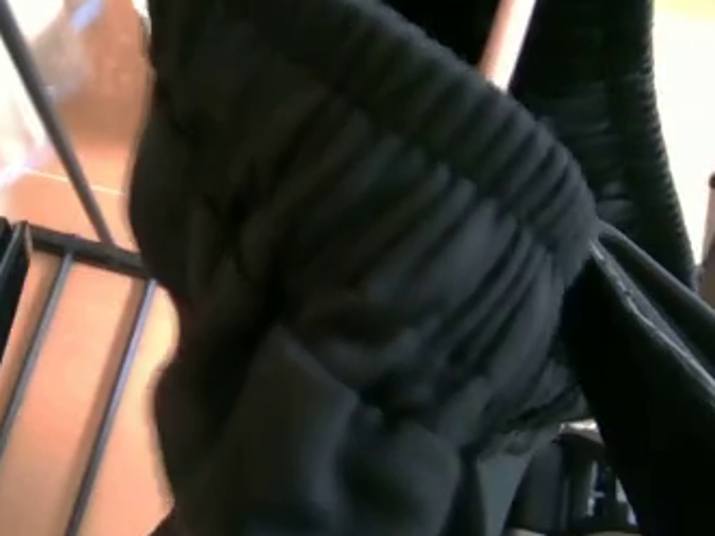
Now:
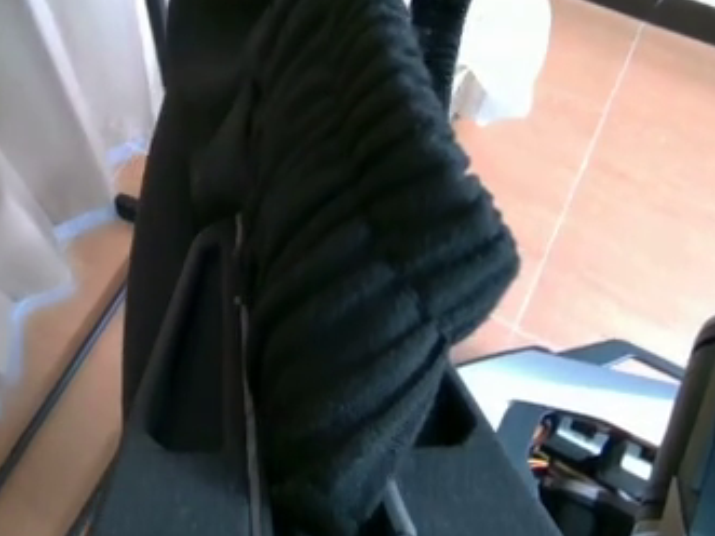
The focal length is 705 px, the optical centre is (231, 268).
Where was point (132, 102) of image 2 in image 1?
[5, 121]
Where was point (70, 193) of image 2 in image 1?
out of view
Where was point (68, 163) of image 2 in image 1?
out of view
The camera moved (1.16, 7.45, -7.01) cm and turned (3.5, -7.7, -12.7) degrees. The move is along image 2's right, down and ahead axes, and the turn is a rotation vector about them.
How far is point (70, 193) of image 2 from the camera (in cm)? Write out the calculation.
In image 1: out of view, so can't triangulate
Estimated depth ≈ 133.4 cm
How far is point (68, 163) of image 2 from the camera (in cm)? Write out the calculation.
In image 1: out of view, so can't triangulate
Estimated depth ≈ 124.8 cm
